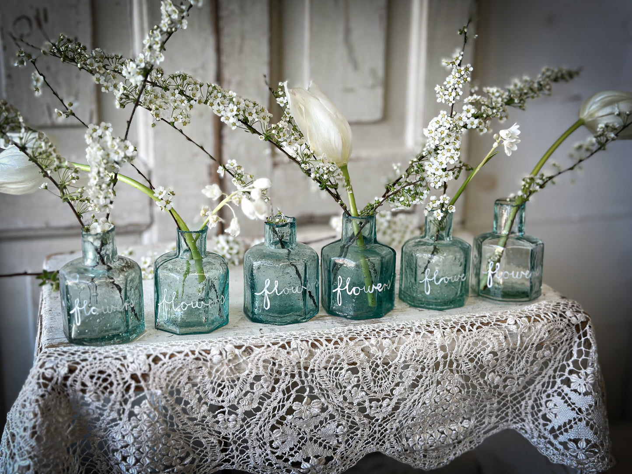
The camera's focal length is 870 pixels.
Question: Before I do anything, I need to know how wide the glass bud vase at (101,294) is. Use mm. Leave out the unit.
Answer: 46

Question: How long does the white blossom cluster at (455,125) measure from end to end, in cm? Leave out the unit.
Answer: 15.0

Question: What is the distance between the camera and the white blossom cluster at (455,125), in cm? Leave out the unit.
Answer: 52.1

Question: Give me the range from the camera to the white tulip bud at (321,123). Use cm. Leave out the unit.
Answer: 50.2

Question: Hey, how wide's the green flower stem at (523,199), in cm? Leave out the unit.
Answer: 0.6

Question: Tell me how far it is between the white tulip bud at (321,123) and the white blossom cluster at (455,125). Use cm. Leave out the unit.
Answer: 8.3

